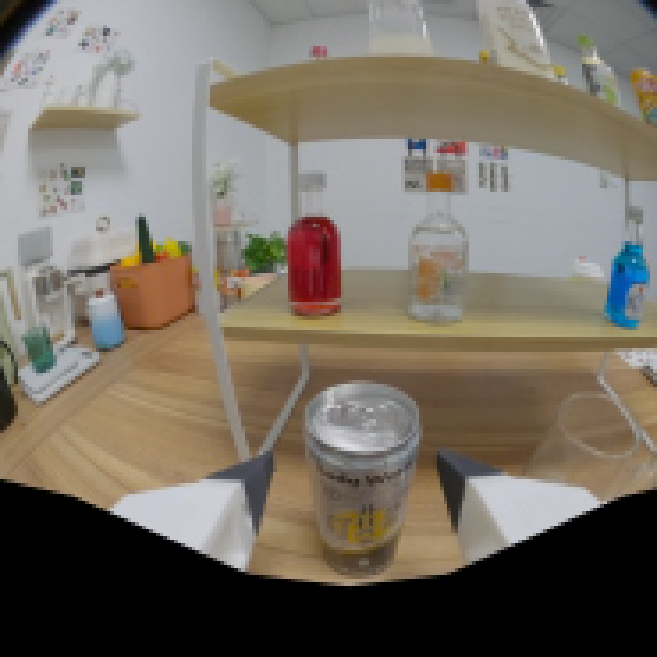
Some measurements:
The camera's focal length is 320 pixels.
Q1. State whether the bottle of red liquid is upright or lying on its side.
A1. The bottle of red liquid is standing upright.

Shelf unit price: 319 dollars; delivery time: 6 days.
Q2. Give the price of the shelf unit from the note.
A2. The shelf unit costs 319 dollars.

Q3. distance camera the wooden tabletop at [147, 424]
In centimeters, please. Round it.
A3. 33

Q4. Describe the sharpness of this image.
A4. The image is somewhat soft and low in resolution, so small print is hard to read.

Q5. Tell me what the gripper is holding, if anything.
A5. Nothing; a can sits between its open jaws

